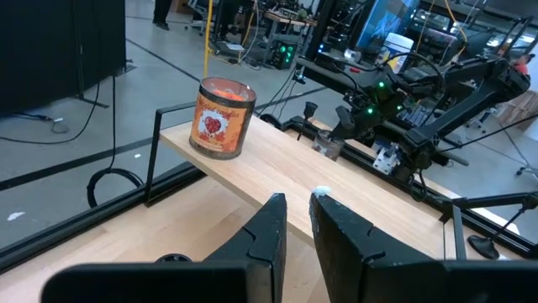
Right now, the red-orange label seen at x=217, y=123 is 25 cm from the gripper tips.
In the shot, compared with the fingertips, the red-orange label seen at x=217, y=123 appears higher.
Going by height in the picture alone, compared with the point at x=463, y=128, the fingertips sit lower.
